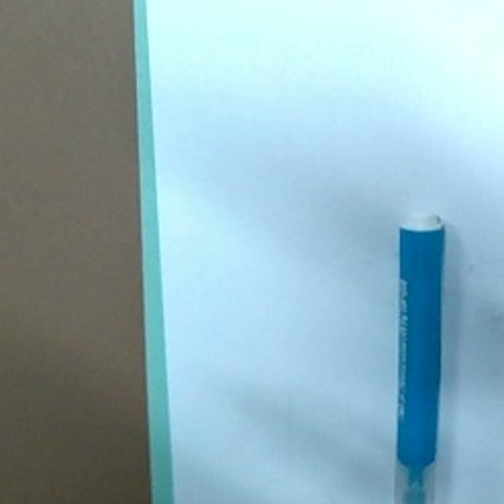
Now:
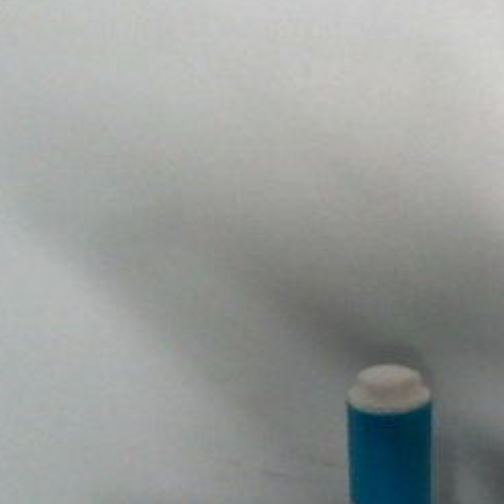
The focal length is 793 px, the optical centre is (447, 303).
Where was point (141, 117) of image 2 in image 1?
[285, 26]
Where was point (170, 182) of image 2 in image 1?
[309, 66]
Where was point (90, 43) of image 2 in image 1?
out of view
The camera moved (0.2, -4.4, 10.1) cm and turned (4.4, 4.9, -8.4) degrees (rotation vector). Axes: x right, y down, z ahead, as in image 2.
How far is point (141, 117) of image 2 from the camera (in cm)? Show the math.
Same point in image 1: (285, 26)
Lens distortion: small
Without the rotation = (285, 26) rotated by (-4.4, -4.9, 8.4) degrees = (256, 63)
Parallax in x = 256 - 141 = 115 px
Pixels from centre = 256 - 447 = -191 px
Depth = (focal length × move right - pixels from centre × move ahead) / parallax = (793 × 0.2 - (-191) × 10.1) / 115 = (158.6 - (-1929.1)) / 115 = 2087.7 / 115 = 18.2 cm
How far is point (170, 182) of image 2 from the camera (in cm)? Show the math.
Same point in image 1: (309, 66)
Lens distortion: small
Without the rotation = (309, 66) rotated by (-4.4, -4.9, 8.4) degrees = (274, 105)
Parallax in x = 274 - 170 = 104 px
Pixels from centre = 274 - 447 = -173 px
Depth = (focal length × move right - pixels from centre × move ahead) / parallax = (793 × 0.2 - (-173) × 10.1) / 104 = (158.6 - (-1747.3)) / 104 = 1905.9 / 104 = 18.3 cm
